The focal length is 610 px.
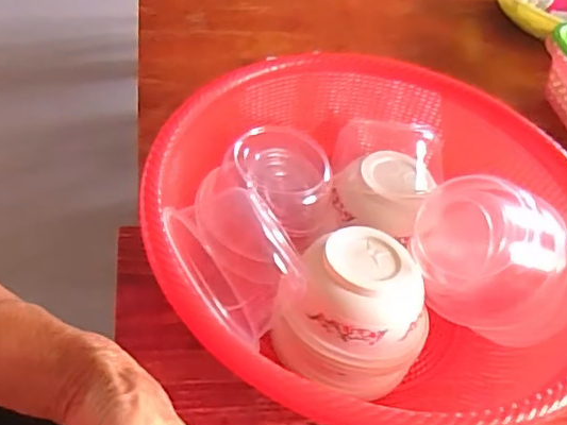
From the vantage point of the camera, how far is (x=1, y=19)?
5.500 ft

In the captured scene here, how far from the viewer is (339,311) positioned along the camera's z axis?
1.410 ft

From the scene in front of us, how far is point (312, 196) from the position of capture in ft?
1.58

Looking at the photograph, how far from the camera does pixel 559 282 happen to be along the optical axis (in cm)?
45.9

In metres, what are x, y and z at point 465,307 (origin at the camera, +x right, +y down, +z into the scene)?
(0.136, 0.071, 0.474)

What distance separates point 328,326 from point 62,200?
0.94 m

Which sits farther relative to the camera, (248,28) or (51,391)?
(248,28)

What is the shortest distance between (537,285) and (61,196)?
1013 mm

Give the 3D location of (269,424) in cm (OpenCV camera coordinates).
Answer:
(-1.1, 15.4, 45.7)

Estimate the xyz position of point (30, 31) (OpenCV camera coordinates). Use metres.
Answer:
(-0.719, -0.514, 1.648)

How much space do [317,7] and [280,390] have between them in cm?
64.1

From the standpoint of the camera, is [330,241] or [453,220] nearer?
[330,241]

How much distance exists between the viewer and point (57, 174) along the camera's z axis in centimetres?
124.6

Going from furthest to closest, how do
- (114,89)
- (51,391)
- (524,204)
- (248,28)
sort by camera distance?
(114,89) > (248,28) > (524,204) > (51,391)

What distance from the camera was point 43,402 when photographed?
12.56 inches

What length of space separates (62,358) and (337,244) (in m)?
0.21

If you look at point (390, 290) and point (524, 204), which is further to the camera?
point (524, 204)

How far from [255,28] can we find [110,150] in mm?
616

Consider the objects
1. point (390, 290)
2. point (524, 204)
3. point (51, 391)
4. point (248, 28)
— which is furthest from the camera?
point (248, 28)

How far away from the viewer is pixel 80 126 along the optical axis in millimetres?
1359

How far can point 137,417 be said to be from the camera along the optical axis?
0.866 ft

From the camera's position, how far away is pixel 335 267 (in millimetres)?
435

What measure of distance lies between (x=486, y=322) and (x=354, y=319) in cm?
10.8
